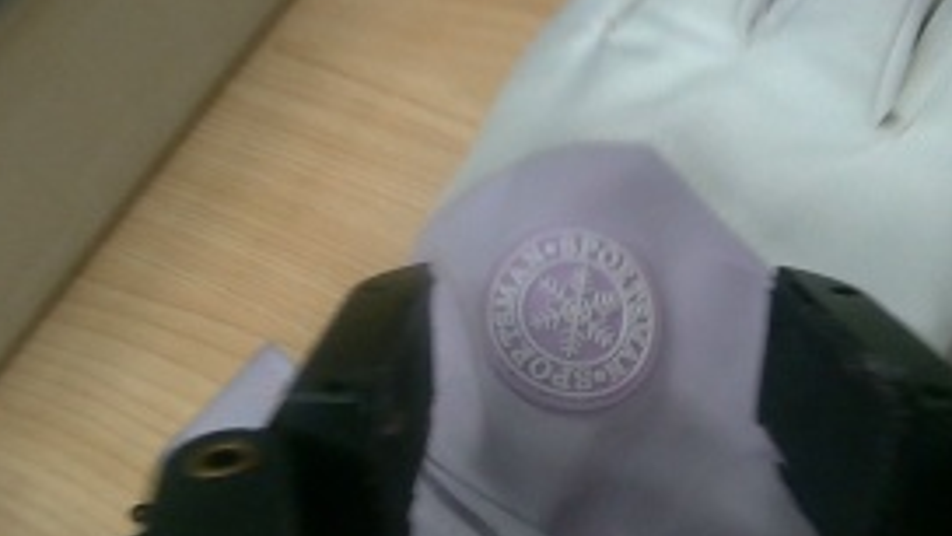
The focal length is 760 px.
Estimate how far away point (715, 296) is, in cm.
11.4
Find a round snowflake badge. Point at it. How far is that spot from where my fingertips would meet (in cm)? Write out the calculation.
Where the fingertips would meet: pixel (584, 338), depth ≈ 11.2 cm
Round snowflake badge: pixel (572, 320), depth ≈ 12.7 cm
Ahead = object depth - fingertip depth = 12.7 - 11.2 = 1.5 cm
Right of the fingertips ≈ -0.1 cm
Down from the fingertips ≈ -0.2 cm
Straight-line distance = sqrt(ahead^2 + right^2 + down^2) = sqrt(1.5^2 + (-0.1)^2 + (-0.2)^2) = 1.5 cm
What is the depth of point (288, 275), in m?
0.228
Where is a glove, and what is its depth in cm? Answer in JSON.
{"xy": [775, 110], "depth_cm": 13.9}
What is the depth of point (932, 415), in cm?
6.7
